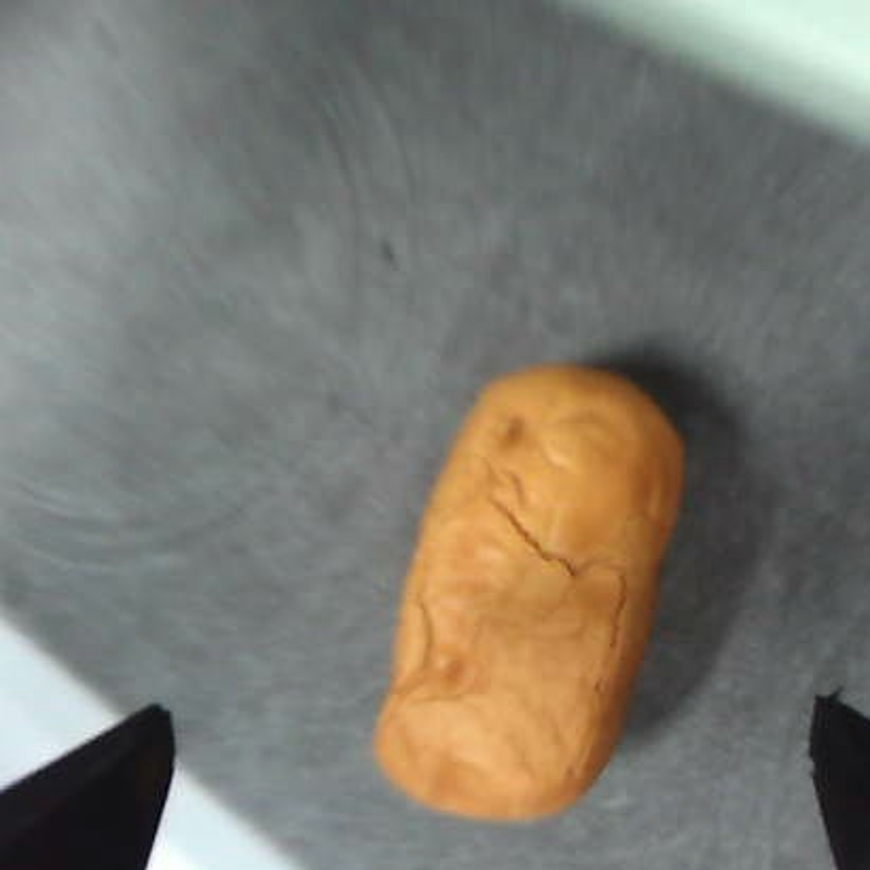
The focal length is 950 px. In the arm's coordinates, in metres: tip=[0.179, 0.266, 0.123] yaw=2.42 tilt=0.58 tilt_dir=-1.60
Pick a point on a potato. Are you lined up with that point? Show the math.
Potato: at (532, 591)
Spot straight below the gripper: (603, 689)
Error right in the picture ~ -0.012 m
Error up in the picture ~ 0.017 m
Picture right, in the arm's axes = (cos(yaw), sin(yaw)) = (cos(2.42), sin(2.42)) = (-0.751, 0.661)
Picture up, in the arm's axes = (-sin(yaw), cos(yaw)) = (-0.661, -0.751)
Move = error right * picture right + error up * picture up = -0.012 * (-0.751, 0.661) + 0.017 * (-0.661, -0.751) = (-0.002, -0.021) m
Target = tip + move = (0.179, 0.266) + (-0.002, -0.021) = (0.177, 0.245) m
Length of the move = sqrt((-0.002)**2 + (-0.021)**2) = 0.021 m
Lined up (within 0.02 m)? 0.021 >= 0.02, so no
